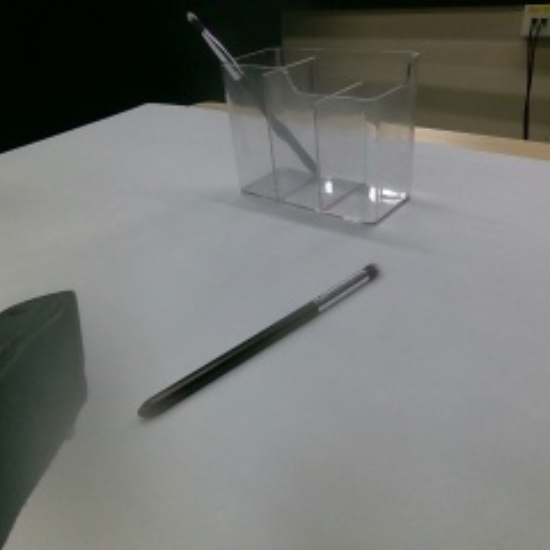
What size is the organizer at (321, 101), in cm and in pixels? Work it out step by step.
True size ≈ 13.0 cm
Opposite edges: (233, 133), (411, 138)
Size in the image = sqrt((411 - 233)^2 + (138 - 133)^2) = 178 px
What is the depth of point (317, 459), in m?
0.19
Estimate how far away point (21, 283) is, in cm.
31.9
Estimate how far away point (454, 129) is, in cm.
151.0
